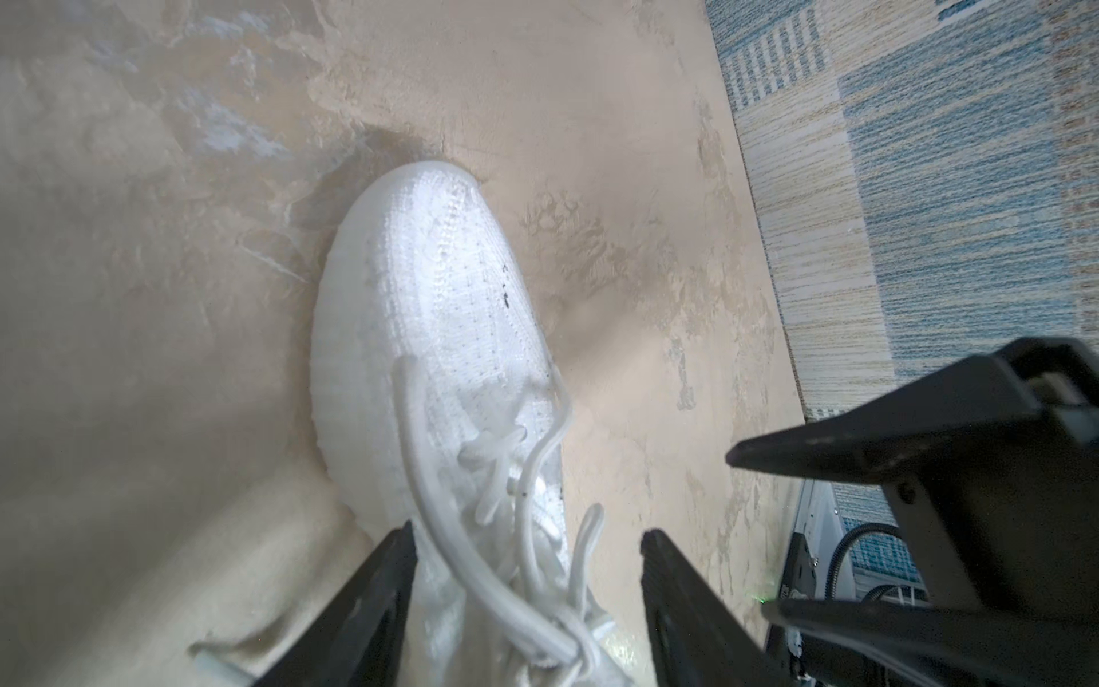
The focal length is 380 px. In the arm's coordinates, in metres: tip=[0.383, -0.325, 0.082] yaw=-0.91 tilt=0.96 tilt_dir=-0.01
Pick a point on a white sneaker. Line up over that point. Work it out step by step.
White sneaker: pixel (441, 399)
Spot straight below the gripper: (490, 542)
Error right in the picture: about -0.010 m
Error up in the picture: about 0.037 m
Picture right, in the arm's axes = (cos(yaw), sin(yaw)) = (cos(-0.91), sin(-0.91)) = (0.614, -0.790)
Picture up, in the arm's axes = (-sin(yaw), cos(yaw)) = (0.790, 0.614)
Move = error right * picture right + error up * picture up = -0.010 * (0.614, -0.790) + 0.037 * (0.790, 0.614) = (0.023, 0.031) m
Goal = tip + move = (0.383, -0.325) + (0.023, 0.031) = (0.406, -0.294) m
Length of the move = sqrt(0.023^2 + 0.031^2) = 0.039 m
Already lined up (within 0.02 m)? 0.039 >= 0.02, so no
